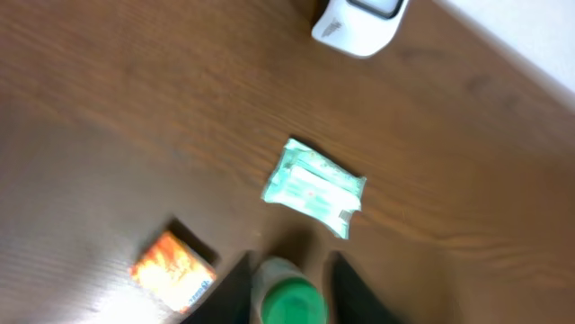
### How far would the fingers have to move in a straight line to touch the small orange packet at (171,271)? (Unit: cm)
25.4 centimeters, roughly.

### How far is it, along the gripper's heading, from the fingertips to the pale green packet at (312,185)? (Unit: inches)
9.6 inches from the fingertips.

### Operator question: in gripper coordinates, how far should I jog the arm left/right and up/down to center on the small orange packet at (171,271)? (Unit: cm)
The gripper should go 12.3 centimeters left and 16.3 centimeters down.

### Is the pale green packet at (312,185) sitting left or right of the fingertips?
Confirmed: right.

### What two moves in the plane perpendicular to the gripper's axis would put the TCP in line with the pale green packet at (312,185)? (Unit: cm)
To center the pale green packet at (312,185) on the tool axis, the gripper moves 2.9 centimeters right and 11.4 centimeters down.

